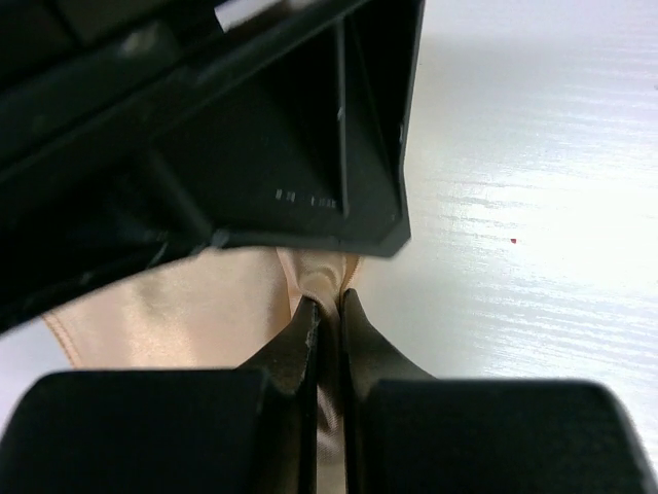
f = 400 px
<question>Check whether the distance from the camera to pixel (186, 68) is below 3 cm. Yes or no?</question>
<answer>No</answer>
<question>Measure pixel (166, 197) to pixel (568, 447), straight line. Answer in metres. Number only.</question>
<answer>0.053</answer>
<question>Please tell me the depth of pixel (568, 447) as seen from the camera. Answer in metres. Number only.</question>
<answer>0.031</answer>
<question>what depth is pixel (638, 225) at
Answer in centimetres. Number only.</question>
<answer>14.0</answer>
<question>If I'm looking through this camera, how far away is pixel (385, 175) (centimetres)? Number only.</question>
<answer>10.8</answer>
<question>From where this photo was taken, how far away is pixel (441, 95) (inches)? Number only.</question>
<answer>6.2</answer>
